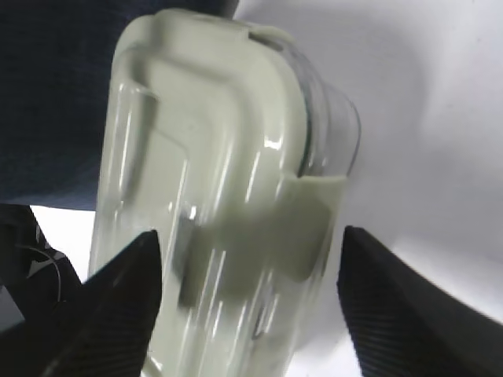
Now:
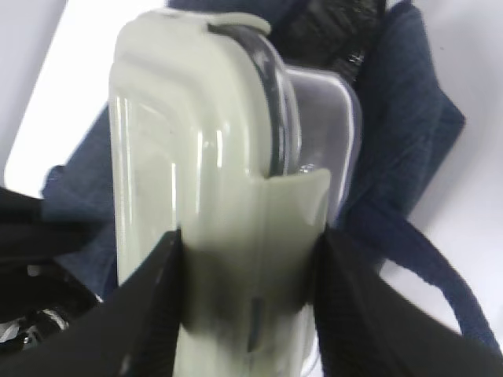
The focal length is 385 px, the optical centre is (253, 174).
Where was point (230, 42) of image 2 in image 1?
moved
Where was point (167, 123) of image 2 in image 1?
moved
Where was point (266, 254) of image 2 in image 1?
moved
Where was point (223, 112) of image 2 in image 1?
moved
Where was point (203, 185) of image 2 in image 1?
moved
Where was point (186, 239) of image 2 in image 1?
moved
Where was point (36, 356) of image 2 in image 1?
on the gripper
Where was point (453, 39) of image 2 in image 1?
out of view
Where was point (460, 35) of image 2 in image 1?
out of view
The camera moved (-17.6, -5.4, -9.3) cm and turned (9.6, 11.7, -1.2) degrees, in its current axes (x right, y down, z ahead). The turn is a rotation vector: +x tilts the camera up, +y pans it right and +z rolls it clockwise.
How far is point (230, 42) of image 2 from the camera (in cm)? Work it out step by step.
Match in image 1: it moved, so can't triangulate
Estimated depth ≈ 9.8 cm
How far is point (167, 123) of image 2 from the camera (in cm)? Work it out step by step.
Match in image 1: it moved, so can't triangulate
Estimated depth ≈ 10.8 cm
